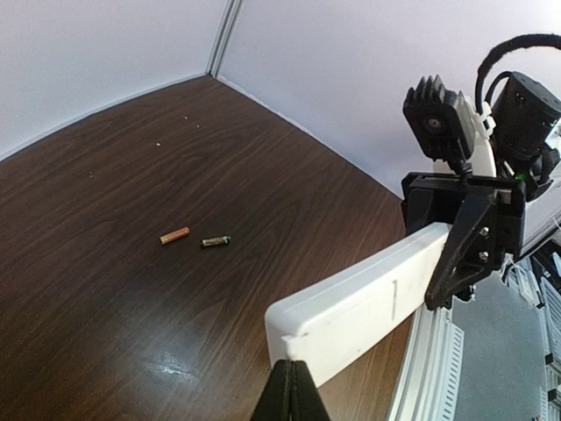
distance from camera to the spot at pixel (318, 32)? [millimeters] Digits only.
609
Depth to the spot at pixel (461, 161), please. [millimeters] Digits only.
178
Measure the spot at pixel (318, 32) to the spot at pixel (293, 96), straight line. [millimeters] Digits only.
183
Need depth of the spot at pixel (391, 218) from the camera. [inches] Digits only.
24
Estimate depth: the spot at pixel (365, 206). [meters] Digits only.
0.60
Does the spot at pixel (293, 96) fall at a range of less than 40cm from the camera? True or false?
false
